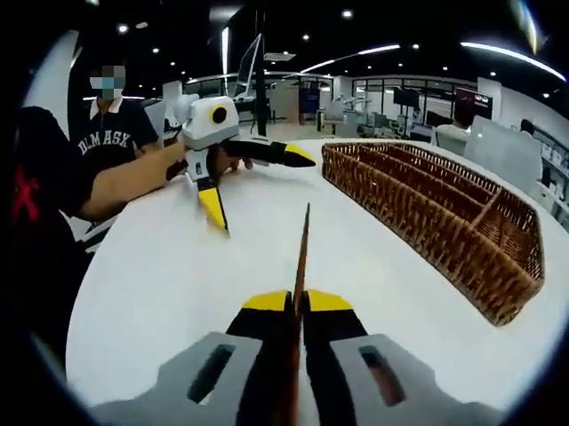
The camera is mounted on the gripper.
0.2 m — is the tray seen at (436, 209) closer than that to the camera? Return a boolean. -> true
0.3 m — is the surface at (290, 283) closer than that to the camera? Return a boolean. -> true
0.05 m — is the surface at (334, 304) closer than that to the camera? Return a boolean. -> false
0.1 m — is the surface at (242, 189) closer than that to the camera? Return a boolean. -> false
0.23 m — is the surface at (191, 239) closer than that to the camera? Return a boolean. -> true
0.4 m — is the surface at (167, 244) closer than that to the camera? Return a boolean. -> true
